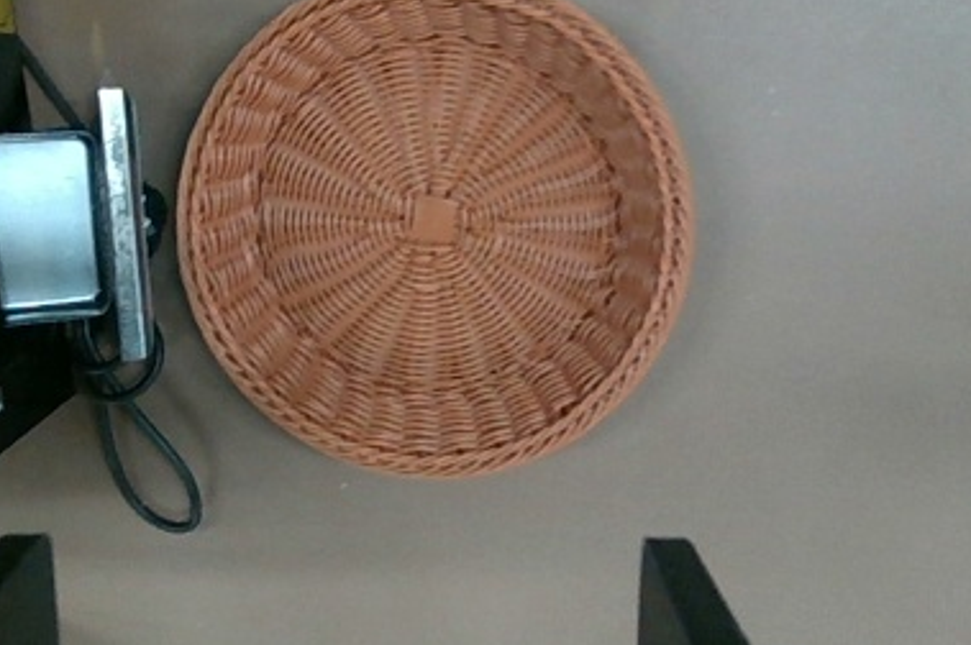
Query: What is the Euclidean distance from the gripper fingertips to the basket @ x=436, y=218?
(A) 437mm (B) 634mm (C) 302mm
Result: (A)
